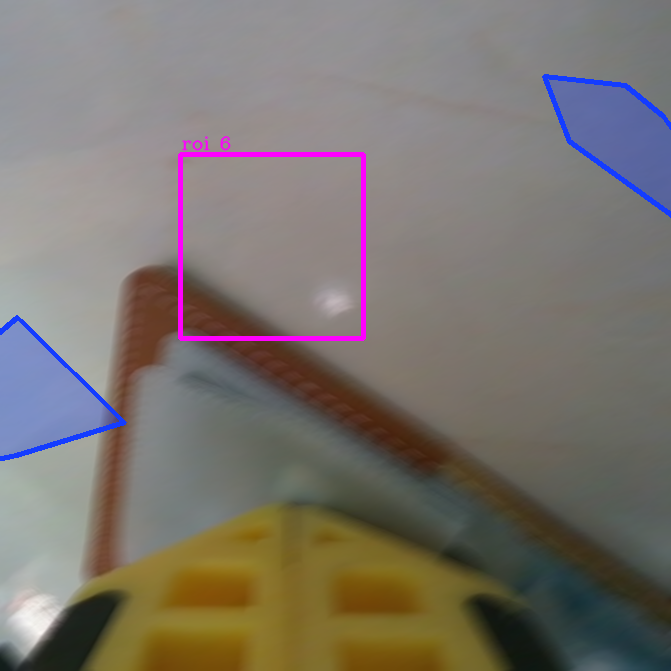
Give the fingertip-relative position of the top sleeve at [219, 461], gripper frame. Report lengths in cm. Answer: left 1.4, up 0.6, forward 1.0
